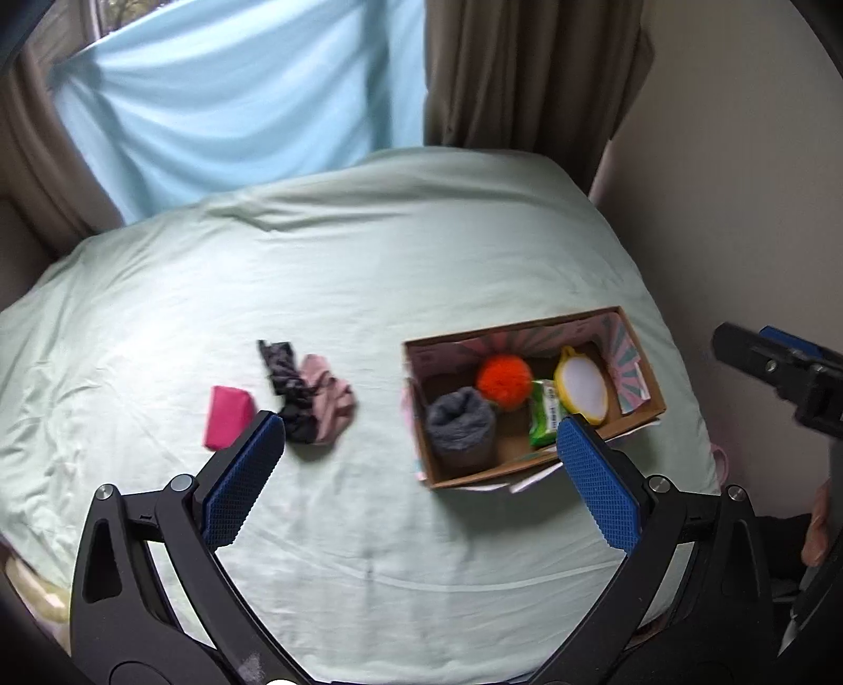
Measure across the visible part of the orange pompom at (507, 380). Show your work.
Actual size: about 7.4 cm
Endpoints: (483, 362), (528, 397)
Apparent size = sqrt((528 - 483)^2 + (397 - 362)^2) = 57 px
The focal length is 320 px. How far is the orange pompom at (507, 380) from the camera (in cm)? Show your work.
Depth = focal length * actual size / apparent size = 320 * 7.4 / 57 = 41.5 cm
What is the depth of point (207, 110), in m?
0.598
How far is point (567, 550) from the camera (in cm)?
31.4
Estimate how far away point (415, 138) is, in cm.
79.0
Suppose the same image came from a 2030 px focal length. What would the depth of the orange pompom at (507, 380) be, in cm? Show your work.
Depth = focal length * actual size / apparent size = 2030 * 7.4 / 57 = 263.5 cm
